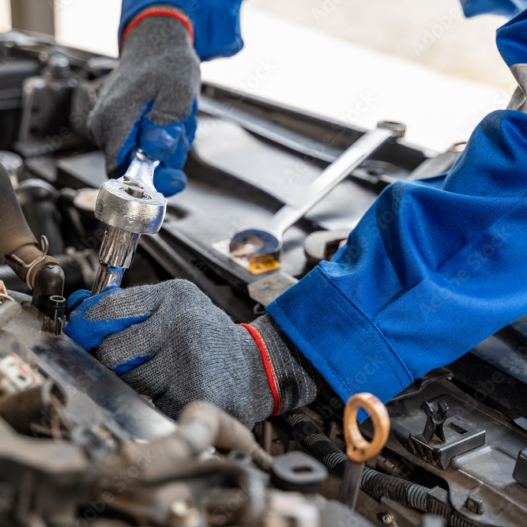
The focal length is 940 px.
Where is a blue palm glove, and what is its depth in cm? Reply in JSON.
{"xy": [191, 351], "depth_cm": 65.8}
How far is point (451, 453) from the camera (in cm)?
67.0
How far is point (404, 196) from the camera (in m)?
0.708
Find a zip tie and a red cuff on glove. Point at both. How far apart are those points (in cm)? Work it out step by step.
Zip tie: pixel (34, 261), depth ~ 69.4 cm
Red cuff on glove: pixel (267, 367), depth ~ 70.1 cm
Offset in the image plane ~ 18.8 cm
Depth offset = 70.1 - 69.4 = 0.7 cm
Distance = sqrt(offset in the image plane**2 + depth offset**2) = sqrt(18.8**2 + 0.7**2) = 18.8 cm
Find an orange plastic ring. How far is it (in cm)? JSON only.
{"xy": [355, 432], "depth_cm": 54.9}
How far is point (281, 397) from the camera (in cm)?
70.8
